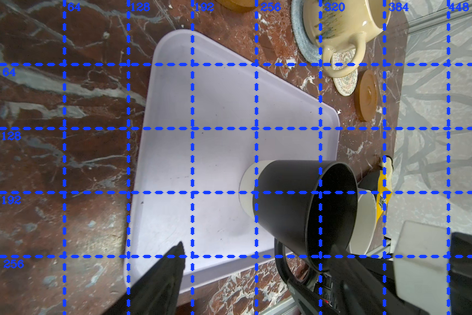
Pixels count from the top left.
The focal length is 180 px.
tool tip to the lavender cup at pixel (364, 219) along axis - 14.3 cm
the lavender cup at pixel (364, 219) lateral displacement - right: 16.6 cm
